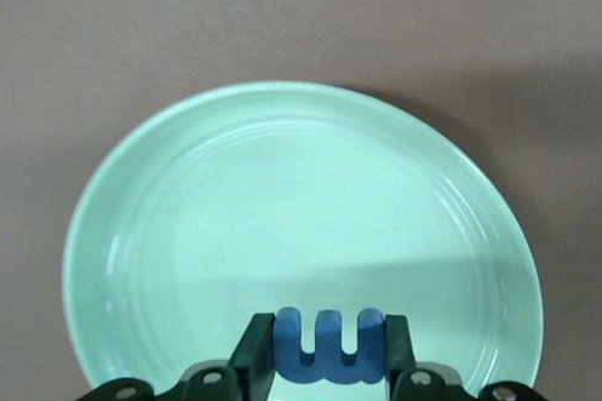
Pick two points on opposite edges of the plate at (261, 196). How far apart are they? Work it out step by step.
Actual size: about 17.9 cm
Edge pixels: (68, 236), (523, 237)
Apparent size = sqrt((523 - 68)^2 + (237 - 236)^2) = 455 px
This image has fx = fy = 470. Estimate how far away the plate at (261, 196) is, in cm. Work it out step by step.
Depth = focal length * actual size / apparent size = 470 * 17.9 / 455 = 18.5 cm
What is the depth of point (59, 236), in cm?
22.4
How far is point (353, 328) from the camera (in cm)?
21.2
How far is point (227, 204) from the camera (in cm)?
20.5
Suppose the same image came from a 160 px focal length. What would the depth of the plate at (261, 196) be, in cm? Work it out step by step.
Depth = focal length * actual size / apparent size = 160 * 17.9 / 455 = 6.3 cm
